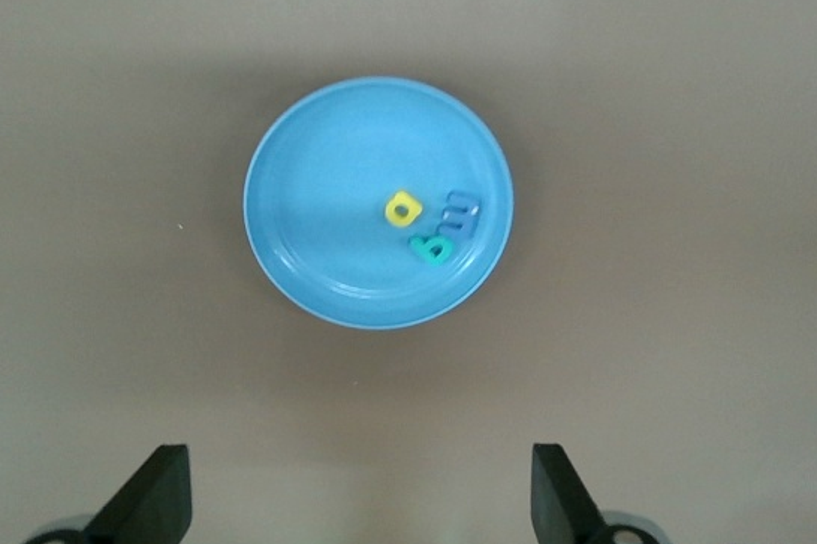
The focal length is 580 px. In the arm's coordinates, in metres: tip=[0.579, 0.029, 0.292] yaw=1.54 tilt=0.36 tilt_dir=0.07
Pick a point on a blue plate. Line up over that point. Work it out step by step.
Blue plate: pixel (362, 141)
Going straight down, the gripper lands at: (368, 153)
Gap right in the picture ≈ -0.003 m
Gap up in the picture ≈ 0.009 m
Picture right, in the arm's axes = (cos(yaw), sin(yaw)) = (cos(1.54), sin(1.54)) = (0.031, 1.000)
Picture up, in the arm's axes = (-sin(yaw), cos(yaw)) = (-1.000, 0.031)
Move = gap right × picture right + gap up × picture up = -0.003 × (0.031, 1.000) + 0.009 × (-1.000, 0.031) = (-0.009, -0.003) m
Target = tip + move = (0.579, 0.029) + (-0.009, -0.003) = (0.570, 0.026) m
Distance to move = √((-0.009)² + (-0.003)²) = 0.009 m
Lined up already (within 0.02 m)? 0.009 < 0.02, so yes
